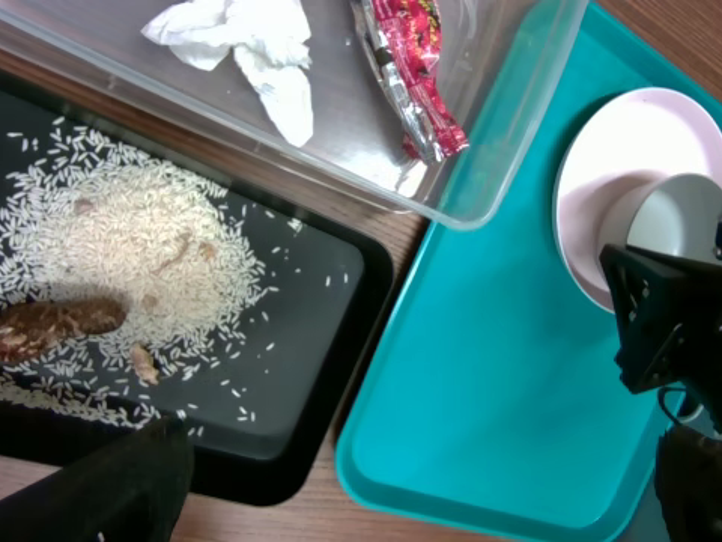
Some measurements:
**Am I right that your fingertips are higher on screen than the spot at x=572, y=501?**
Yes.

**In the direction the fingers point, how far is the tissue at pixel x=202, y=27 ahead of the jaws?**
The tissue at pixel x=202, y=27: 21.2 centimetres.

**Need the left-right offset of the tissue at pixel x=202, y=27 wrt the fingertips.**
Best guess: 11.7 centimetres left.

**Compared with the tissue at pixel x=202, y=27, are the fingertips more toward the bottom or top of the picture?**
The fingertips are nearer the bottom of the picture than the tissue at pixel x=202, y=27.

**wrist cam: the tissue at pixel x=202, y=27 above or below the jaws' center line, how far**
About 7.5 centimetres up.

